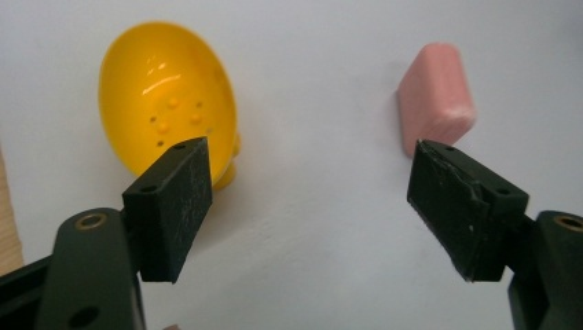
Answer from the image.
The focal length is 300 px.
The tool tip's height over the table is 10 cm.
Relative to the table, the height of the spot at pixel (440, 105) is 5 cm.
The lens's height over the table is 19 cm.
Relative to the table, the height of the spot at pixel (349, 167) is 0 cm.
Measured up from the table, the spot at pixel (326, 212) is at 0 cm.
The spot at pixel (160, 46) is 5 cm above the table.
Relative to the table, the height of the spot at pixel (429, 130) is 4 cm.
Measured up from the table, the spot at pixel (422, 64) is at 5 cm.
